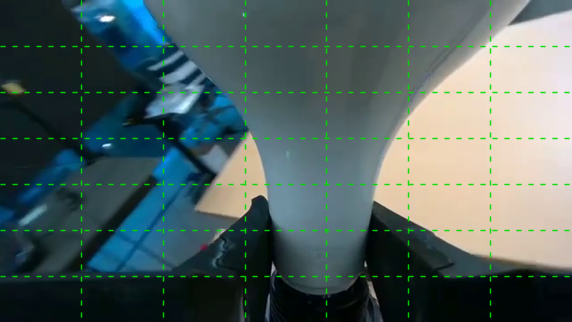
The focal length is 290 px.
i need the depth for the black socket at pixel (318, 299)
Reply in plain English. Looking through the camera, the black socket at pixel (318, 299) is about 9.3 cm away.
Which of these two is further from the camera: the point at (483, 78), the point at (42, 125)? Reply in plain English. Seen from the camera, of the point at (483, 78) and the point at (42, 125) the further one is the point at (42, 125).
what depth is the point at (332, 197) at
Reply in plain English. The photo places the point at (332, 197) at a depth of 7.6 cm.
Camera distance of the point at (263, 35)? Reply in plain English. The camera is separated from the point at (263, 35) by 5.2 cm.
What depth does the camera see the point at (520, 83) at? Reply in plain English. The point at (520, 83) lies at roughly 68.5 cm from the camera.
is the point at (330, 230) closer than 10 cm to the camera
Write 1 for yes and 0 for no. 1
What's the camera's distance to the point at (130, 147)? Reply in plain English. From the lens, the point at (130, 147) is about 260.0 cm away.
